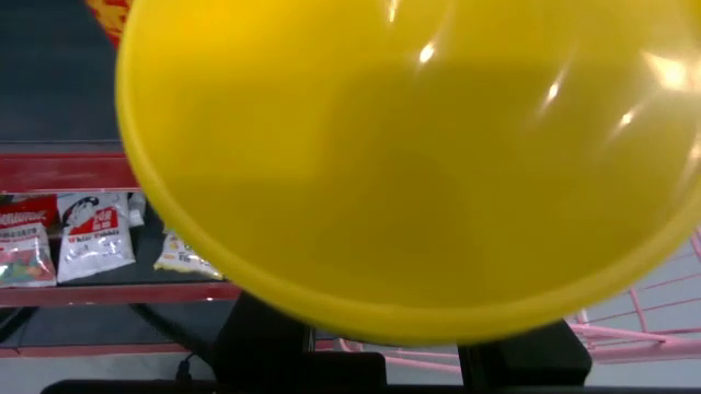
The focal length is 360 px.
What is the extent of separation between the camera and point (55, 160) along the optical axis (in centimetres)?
30.8

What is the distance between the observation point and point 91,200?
69.8 cm

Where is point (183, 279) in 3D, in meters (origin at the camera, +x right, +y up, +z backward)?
(-0.307, -0.150, -0.680)

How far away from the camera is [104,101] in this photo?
33.7 cm

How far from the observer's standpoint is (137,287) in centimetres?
68.2

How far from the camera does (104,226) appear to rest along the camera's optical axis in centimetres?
68.4

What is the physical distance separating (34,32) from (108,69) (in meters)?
0.114

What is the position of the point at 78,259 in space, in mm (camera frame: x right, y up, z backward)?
(-501, -111, -674)

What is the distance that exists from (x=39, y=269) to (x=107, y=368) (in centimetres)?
52.4

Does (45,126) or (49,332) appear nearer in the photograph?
(45,126)

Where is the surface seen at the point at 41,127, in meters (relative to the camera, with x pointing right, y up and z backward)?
(-0.270, 0.065, -0.319)

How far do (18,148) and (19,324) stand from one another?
40.52 inches

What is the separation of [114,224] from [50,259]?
13.2 cm

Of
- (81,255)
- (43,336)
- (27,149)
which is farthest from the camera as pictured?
(43,336)

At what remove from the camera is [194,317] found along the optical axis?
1.030 metres

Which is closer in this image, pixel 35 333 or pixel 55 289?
pixel 55 289

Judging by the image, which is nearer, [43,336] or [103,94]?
[103,94]

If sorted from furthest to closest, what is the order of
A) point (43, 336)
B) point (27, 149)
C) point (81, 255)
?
point (43, 336) → point (81, 255) → point (27, 149)

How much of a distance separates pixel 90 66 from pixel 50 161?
0.116 m

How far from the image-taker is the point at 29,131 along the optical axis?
0.317 m

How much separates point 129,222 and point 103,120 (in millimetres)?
442

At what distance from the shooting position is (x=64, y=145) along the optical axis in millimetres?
309

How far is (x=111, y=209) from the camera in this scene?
0.691m
